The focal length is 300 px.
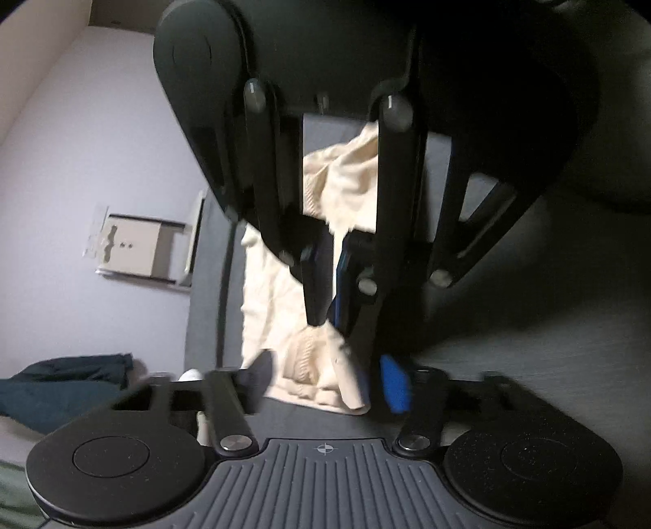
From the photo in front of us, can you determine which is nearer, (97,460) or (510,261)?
(97,460)

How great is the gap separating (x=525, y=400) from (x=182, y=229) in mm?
1903

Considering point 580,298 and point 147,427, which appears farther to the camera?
point 580,298

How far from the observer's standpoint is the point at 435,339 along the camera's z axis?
0.152 meters

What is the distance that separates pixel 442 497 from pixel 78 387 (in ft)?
5.146

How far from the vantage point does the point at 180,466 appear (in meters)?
0.050

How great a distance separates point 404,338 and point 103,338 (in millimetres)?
1758

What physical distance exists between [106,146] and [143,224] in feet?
2.256

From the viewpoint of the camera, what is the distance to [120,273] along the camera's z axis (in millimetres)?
1427

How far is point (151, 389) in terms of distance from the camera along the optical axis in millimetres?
83

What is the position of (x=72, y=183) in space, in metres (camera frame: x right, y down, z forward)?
(-1.572, -0.624, 1.344)

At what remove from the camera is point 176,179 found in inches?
68.79

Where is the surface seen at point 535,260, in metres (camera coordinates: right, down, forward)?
(0.093, -0.010, 0.111)

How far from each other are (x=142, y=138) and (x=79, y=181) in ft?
1.741

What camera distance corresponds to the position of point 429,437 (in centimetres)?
6.3

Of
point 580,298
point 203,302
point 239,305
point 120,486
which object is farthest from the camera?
point 203,302

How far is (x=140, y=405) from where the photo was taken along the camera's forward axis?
0.076m

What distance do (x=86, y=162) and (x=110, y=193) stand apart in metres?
0.311

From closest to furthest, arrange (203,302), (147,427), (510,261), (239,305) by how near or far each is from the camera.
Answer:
(147,427) < (510,261) < (239,305) < (203,302)

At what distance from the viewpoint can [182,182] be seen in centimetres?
177.1

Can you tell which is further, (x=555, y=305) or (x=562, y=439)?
(x=555, y=305)

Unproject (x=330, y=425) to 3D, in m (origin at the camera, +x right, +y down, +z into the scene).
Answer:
(0.005, 0.110, 0.218)

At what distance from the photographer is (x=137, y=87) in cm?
161.9
